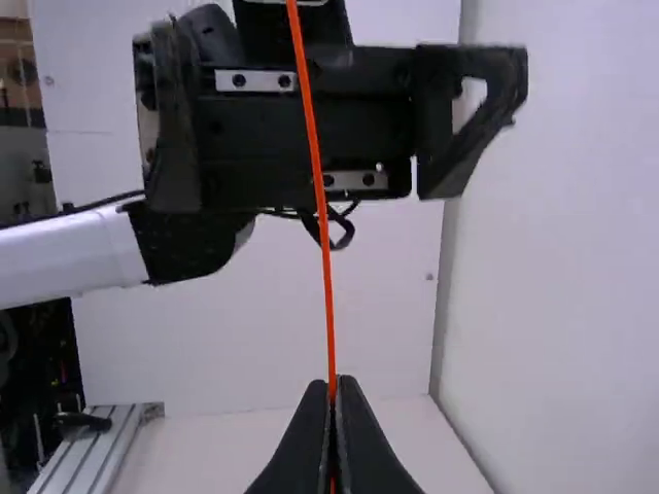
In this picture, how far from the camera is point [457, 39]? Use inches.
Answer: 30.5 inches
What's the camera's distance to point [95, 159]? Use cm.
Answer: 73.0 centimetres
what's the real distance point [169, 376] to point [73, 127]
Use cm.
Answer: 52.3 centimetres
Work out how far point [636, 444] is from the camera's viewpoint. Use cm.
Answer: 45.9 centimetres
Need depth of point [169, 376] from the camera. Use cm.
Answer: 86.1 centimetres
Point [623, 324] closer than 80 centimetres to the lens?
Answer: yes
